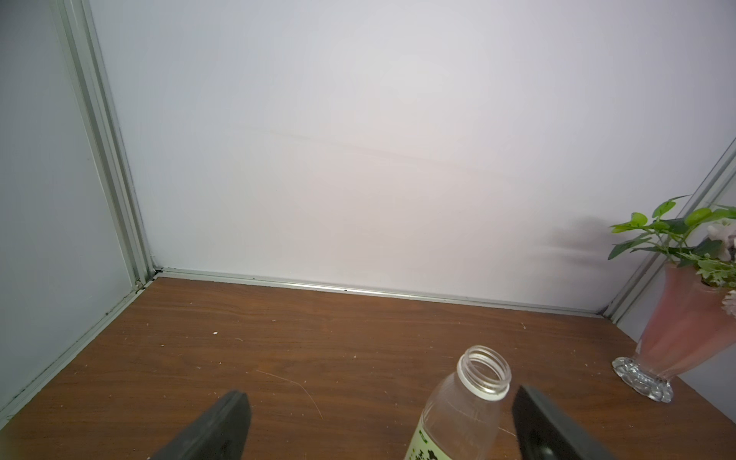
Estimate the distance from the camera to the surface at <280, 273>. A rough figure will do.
Approximately 59 centimeters.
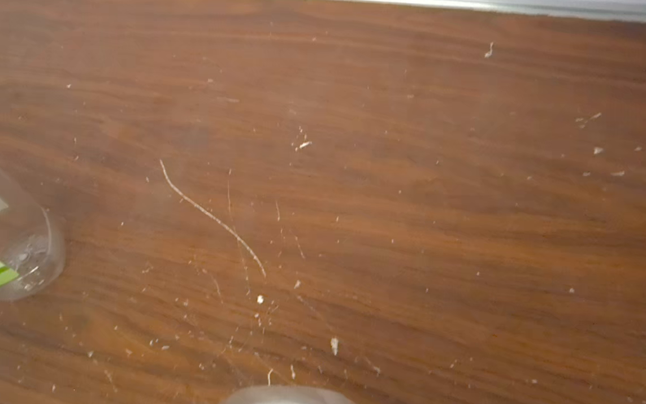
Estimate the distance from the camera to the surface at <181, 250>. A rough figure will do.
Approximately 28 centimeters.
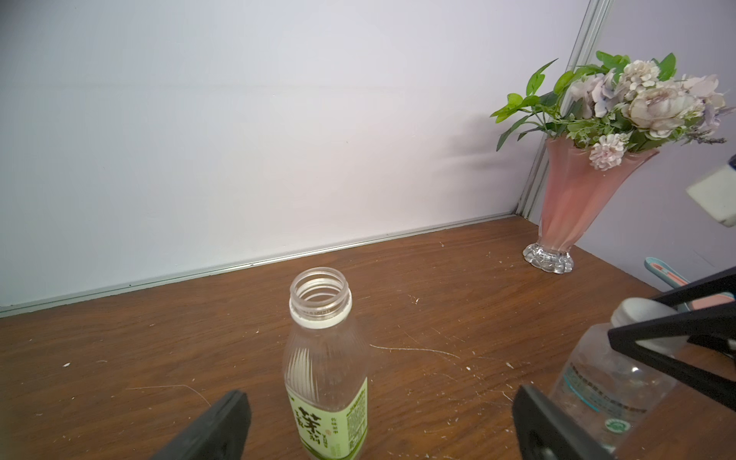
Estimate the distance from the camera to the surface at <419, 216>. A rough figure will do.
Approximately 63 centimeters.
